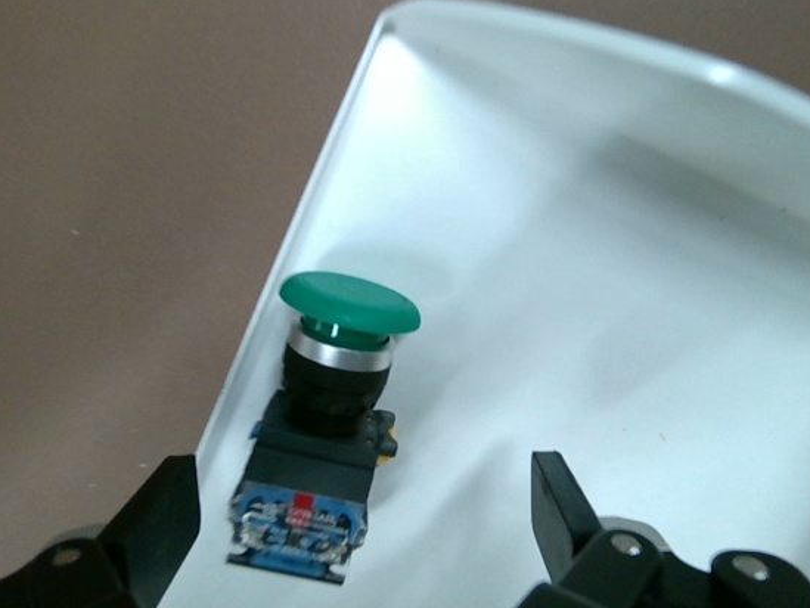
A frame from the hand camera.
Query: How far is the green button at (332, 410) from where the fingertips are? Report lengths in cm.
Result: About 2.1 centimeters straight-line.
